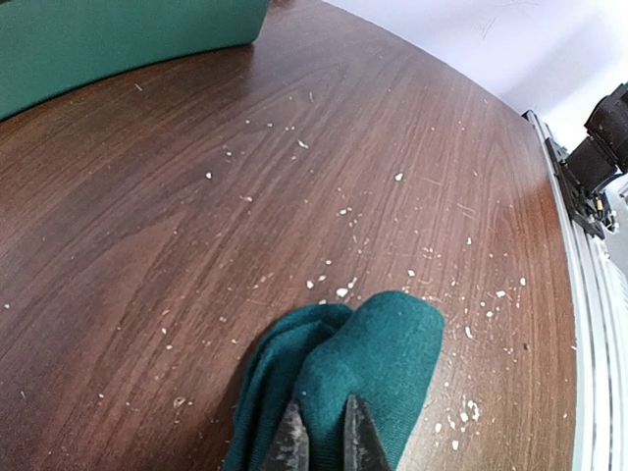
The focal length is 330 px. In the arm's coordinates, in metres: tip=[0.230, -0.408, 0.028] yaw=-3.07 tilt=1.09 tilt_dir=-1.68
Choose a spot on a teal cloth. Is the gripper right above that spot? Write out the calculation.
Teal cloth: at (330, 352)
Spot straight below the gripper: (325, 413)
Gap right in the picture ≈ -0.002 m
Gap up in the picture ≈ 0.018 m
Picture right, in the arm's axes = (cos(yaw), sin(yaw)) = (cos(-3.07), sin(-3.07)) = (-0.997, -0.072)
Picture up, in the arm's axes = (-sin(yaw), cos(yaw)) = (0.072, -0.997)
Move = gap right × picture right + gap up × picture up = -0.002 × (-0.997, -0.072) + 0.018 × (0.072, -0.997) = (0.003, -0.018) m
New position = tip + move = (0.230, -0.408) + (0.003, -0.018) = (0.233, -0.426) m
Length of the move = √(0.003² + (-0.018)²) = 0.018 m
Lined up (within 0.02 m)? 0.018 < 0.02, so yes
